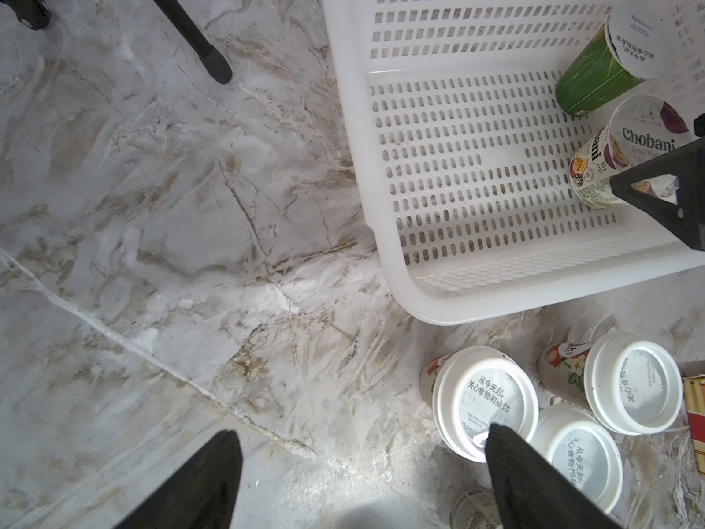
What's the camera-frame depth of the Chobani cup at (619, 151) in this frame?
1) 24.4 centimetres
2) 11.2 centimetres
1)

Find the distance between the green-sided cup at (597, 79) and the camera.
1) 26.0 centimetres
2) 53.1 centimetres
1)

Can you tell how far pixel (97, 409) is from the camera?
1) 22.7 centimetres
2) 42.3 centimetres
1)

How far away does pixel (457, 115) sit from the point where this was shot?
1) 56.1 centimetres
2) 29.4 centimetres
2)

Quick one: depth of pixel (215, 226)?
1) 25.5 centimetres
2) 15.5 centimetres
1)

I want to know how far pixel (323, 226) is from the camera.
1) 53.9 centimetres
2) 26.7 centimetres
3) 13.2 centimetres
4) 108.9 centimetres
2)

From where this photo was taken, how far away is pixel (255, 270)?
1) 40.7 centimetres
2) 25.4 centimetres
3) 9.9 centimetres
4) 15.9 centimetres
2)

